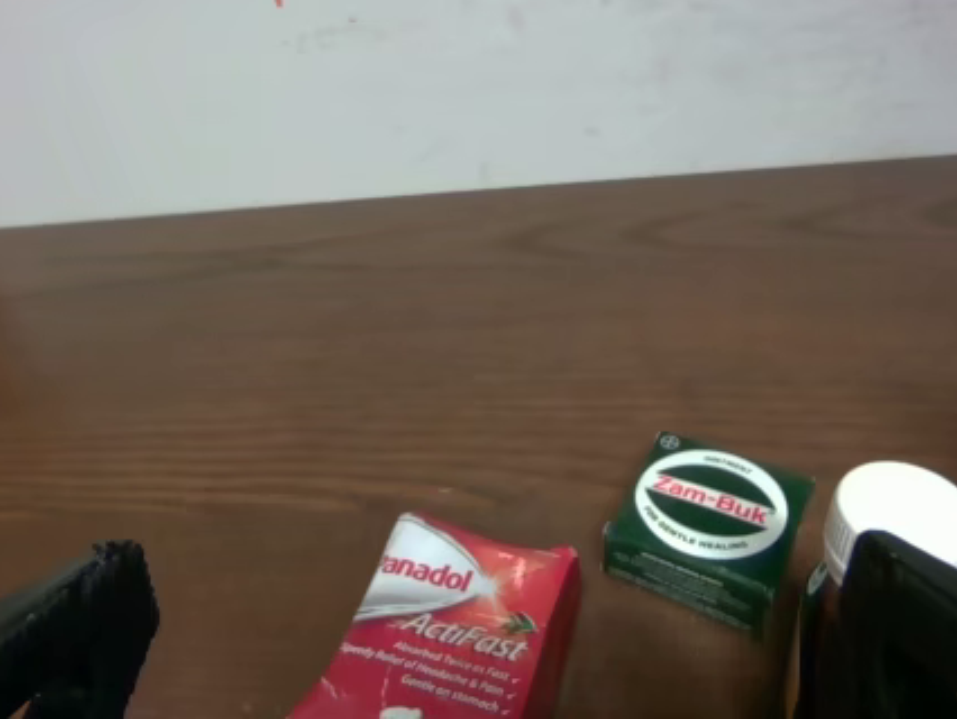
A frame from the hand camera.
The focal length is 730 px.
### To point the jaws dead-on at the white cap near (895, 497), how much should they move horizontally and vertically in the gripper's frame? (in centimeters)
Aligning the claw with the white cap near (895, 497) in the gripper's own frame takes 9.7 centimetres right and 3.9 centimetres down.

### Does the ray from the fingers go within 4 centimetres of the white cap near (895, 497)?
no

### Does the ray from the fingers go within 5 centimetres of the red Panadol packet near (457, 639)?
no

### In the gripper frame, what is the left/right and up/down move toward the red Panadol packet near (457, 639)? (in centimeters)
Shift 0.5 centimetres left and 12.0 centimetres down.

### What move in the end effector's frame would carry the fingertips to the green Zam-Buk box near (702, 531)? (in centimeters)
Move 8.3 centimetres right, 11.6 centimetres down and 13.4 centimetres forward.

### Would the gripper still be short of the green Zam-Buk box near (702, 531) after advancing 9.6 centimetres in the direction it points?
yes

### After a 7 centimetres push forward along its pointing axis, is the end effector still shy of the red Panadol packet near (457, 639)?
yes

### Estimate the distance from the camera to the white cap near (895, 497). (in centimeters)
I'd say 16.7 centimetres.

